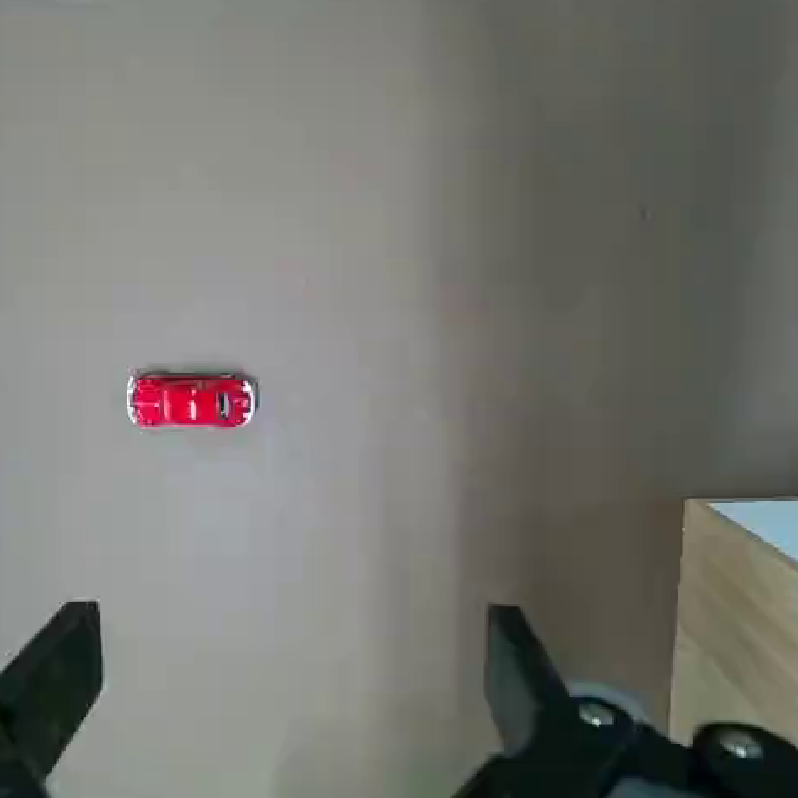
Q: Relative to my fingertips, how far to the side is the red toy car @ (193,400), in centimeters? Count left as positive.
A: +12.2
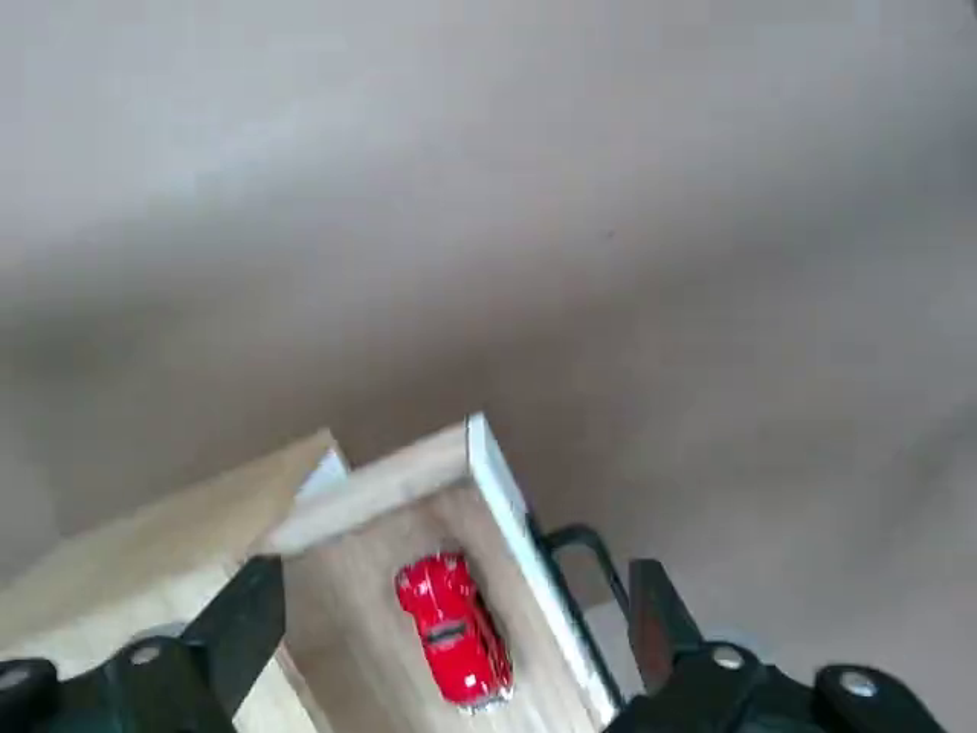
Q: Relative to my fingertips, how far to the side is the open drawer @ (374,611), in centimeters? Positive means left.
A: +7.1
